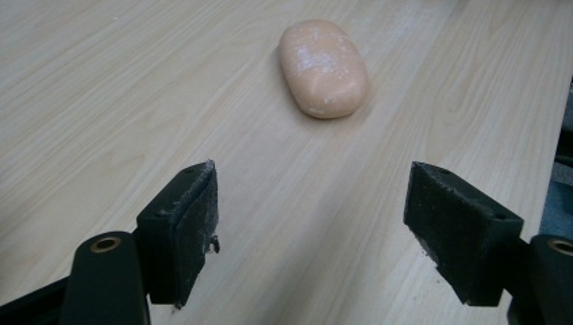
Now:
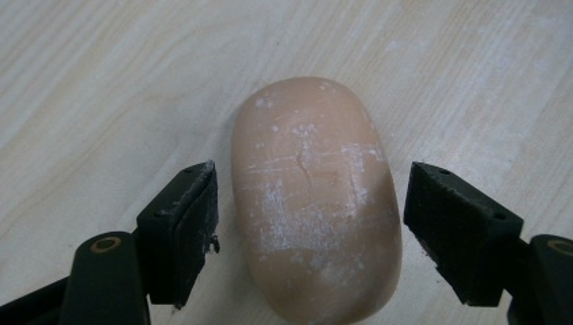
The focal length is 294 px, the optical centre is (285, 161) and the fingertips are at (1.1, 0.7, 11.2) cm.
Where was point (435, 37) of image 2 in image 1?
[375, 17]
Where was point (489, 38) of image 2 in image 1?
[401, 17]
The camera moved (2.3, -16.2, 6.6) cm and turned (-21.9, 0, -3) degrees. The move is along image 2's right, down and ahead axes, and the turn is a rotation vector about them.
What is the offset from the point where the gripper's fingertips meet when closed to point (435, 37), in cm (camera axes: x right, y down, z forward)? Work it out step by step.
Match in image 1: (375, 17)
Lens distortion: small
Without the rotation = (375, 17) rotated by (21.9, 0, 3) degrees = (419, -158)
Shift in y = -158 - 37 = -195 px
Pixels from centre = -158 - 161 = -319 px
Depth = (focal length * move down - pixels from centre * move ahead) / shift = (294 * (-16.2) - (-319) * 6.6) / (-195) = (-4762.8 - (-2105.4)) / (-195) = -2657.4 / (-195) = 13.6 cm
Right of the camera ≈ 7.1 cm
Down from the camera ≈ -5.8 cm
From the fingertips = (right, down, depth) - fingertips = (7.1, -5.8, 13.6) - (1.1, 0.7, 11.2) = (6.0, -6.5, 2.4) cm
If I closed now, would that point be between the fingertips? no
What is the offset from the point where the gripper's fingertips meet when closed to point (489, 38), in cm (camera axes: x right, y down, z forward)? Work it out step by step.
Match in image 1: (401, 17)
Lens distortion: small
Without the rotation = (401, 17) rotated by (21.9, 0, 3) degrees = (453, -155)
Shift in y = -155 - 38 = -193 px
Pixels from centre = -155 - 161 = -316 px
Depth = (focal length * move down - pixels from centre * move ahead) / shift = (294 * (-16.2) - (-316) * 6.6) / (-193) = (-4762.8 - (-2085.6)) / (-193) = -2677.2 / (-193) = 13.9 cm
Right of the camera ≈ 9.8 cm
Down from the camera ≈ -5.9 cm
From the fingertips = (right, down, depth) - fingertips = (9.8, -5.9, 13.9) - (1.1, 0.7, 11.2) = (8.7, -6.6, 2.7) cm
If I closed now, would that point be between the fingertips? no
